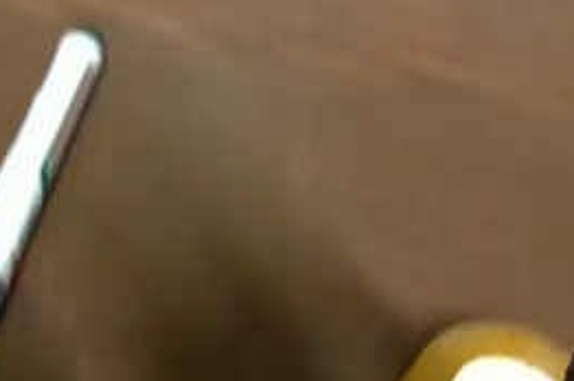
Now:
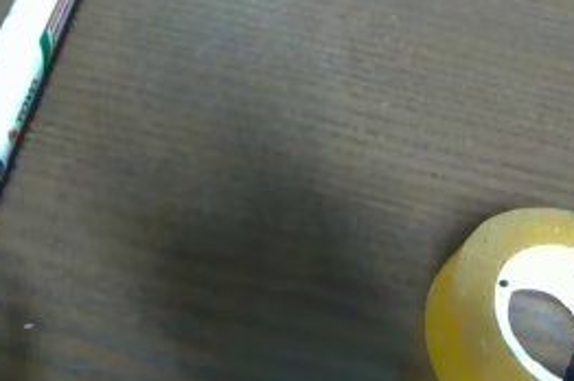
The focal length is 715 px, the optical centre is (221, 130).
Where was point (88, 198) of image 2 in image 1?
[81, 316]
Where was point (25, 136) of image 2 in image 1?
[24, 260]
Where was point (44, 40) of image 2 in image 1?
[44, 170]
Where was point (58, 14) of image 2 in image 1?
[56, 146]
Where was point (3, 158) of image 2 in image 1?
[5, 282]
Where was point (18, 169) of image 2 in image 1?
[18, 291]
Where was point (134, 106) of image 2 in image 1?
[124, 229]
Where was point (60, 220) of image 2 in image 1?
[55, 337]
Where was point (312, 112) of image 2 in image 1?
[284, 234]
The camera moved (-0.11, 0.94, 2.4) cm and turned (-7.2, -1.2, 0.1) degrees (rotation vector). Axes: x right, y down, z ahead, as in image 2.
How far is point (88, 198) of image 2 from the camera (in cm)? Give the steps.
In image 1: (81, 316)
Lens distortion: small
Without the rotation = (81, 316) rotated by (7.2, 1.2, -0.1) degrees = (100, 222)
Shift in y = 222 - 198 = 24 px
Pixels from centre = 222 - 130 = 92 px
Depth = (focal length * move down - pixels from centre * move ahead) / shift = (715 * 0.94 - 92 * 2.4) / 24 = (672.1 - 220.8) / 24 = 451.3 / 24 = 18.8 cm
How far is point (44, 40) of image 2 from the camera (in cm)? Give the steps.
In image 1: (44, 170)
Lens distortion: small
Without the rotation = (44, 170) rotated by (7.2, 1.2, -0.1) degrees = (60, 80)
Shift in y = 80 - 40 = 40 px
Pixels from centre = 80 - 130 = -50 px
Depth = (focal length * move down - pixels from centre * move ahead) / shift = (715 * 0.94 - (-50) * 2.4) / 40 = (672.1 - (-120)) / 40 = 792.1 / 40 = 19.8 cm
